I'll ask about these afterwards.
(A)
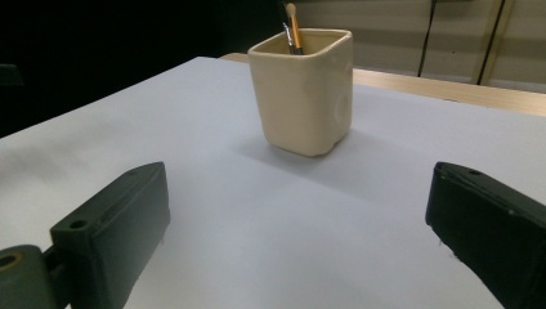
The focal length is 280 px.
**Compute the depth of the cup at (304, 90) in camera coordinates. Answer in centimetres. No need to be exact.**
24 cm

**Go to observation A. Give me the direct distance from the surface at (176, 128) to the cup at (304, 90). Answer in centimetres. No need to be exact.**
23 cm

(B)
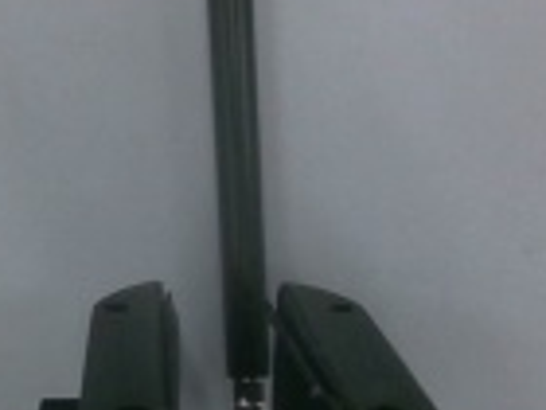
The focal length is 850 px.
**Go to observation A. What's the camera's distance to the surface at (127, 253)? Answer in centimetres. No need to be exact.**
7 cm

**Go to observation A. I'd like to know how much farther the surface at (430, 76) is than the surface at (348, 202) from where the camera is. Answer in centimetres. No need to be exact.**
112 cm

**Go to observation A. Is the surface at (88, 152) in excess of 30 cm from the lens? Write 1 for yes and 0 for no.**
1

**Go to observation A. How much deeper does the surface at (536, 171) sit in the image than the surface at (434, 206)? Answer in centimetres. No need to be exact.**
15 cm

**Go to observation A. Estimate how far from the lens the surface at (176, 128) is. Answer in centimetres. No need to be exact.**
40 cm

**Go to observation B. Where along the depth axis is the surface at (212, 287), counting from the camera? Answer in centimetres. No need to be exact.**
12 cm

